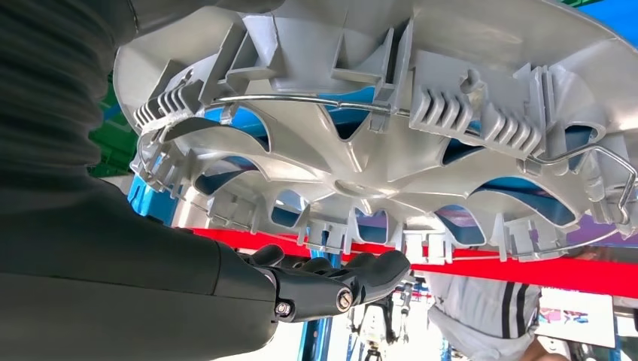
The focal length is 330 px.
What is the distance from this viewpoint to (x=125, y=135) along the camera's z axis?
0.838 m

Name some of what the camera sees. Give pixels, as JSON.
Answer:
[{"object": "ribbed underside", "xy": [392, 144]}]
